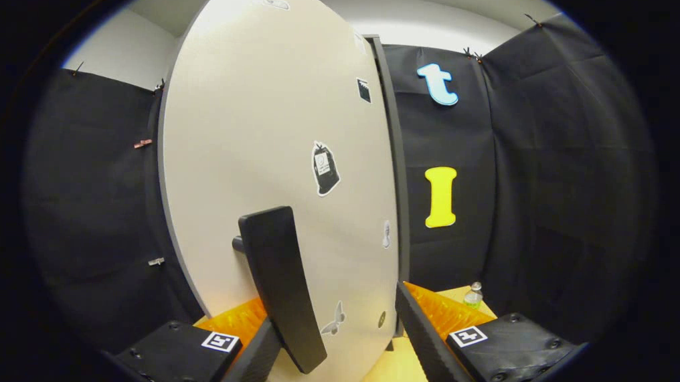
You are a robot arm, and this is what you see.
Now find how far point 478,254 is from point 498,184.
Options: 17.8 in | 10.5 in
17.8 in
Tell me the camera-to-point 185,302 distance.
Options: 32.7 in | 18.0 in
32.7 in
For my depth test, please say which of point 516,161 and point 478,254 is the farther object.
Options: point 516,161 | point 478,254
point 478,254
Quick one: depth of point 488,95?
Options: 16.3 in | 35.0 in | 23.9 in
35.0 in
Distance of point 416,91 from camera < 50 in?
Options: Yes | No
Yes
